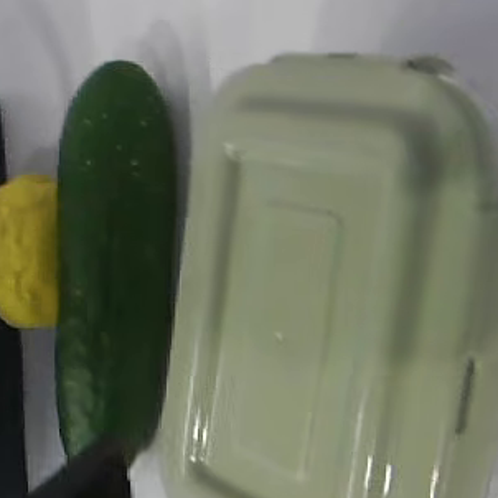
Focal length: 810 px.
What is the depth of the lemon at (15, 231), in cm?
35.6
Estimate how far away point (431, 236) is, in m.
0.18
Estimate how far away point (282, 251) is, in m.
0.21
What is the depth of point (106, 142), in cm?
30.5
